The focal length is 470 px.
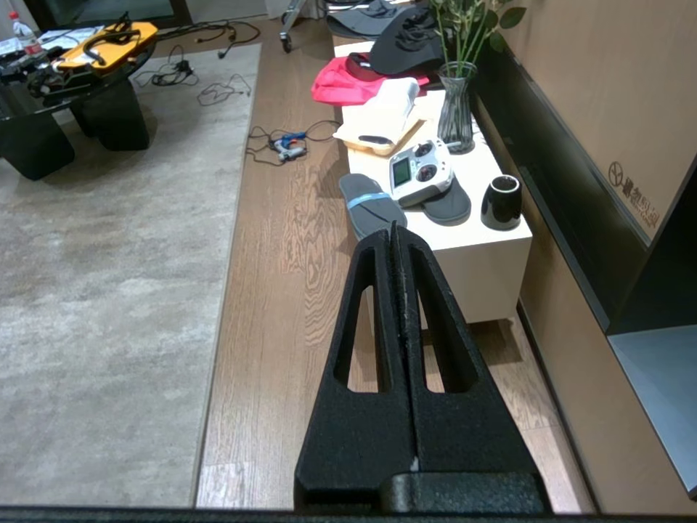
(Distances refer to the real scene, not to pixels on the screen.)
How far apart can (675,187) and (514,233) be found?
383 millimetres

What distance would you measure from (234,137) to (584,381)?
1.805 meters

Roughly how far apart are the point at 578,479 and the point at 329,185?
51.29 inches

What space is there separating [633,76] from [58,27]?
3.535m

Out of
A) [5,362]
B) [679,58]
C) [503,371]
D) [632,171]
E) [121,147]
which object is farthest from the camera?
[121,147]

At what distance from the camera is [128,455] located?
1.184m

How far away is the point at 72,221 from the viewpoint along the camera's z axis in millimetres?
1881

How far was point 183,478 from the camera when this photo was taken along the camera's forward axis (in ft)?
3.702

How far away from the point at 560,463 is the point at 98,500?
1114 millimetres

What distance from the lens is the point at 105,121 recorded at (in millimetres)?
2106

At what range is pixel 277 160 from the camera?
2.025 m

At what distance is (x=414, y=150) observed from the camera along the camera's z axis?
116.0 centimetres

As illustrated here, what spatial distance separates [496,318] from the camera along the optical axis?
1234 millimetres

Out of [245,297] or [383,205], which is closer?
[383,205]

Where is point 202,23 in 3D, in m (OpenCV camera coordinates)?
(-1.036, -1.681, 3.250)

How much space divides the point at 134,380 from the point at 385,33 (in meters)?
1.438

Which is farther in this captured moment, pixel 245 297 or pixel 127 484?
pixel 245 297

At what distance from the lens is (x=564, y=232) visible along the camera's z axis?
100.9 centimetres

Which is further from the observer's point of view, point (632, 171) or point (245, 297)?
point (245, 297)

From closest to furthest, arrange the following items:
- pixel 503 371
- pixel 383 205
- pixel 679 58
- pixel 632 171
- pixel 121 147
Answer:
pixel 679 58 < pixel 632 171 < pixel 383 205 < pixel 503 371 < pixel 121 147

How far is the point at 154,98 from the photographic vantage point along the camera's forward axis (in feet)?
8.345

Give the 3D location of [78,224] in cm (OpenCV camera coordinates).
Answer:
(-109.3, -15.3, 186.1)

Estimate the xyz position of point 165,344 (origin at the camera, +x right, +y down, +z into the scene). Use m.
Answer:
(-0.560, 0.250, 1.410)
